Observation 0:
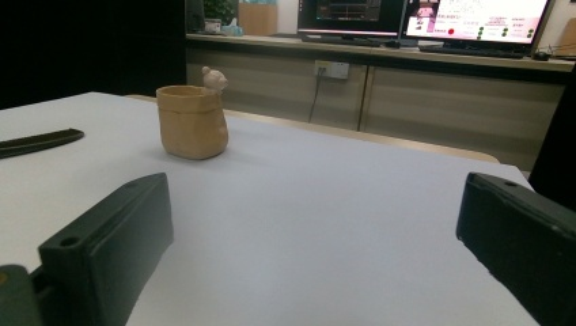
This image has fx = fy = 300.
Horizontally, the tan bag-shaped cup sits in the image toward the left.
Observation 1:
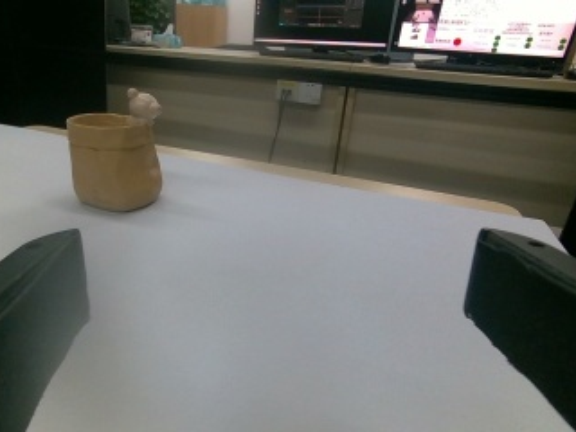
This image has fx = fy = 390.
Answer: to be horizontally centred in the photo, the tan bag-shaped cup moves right.
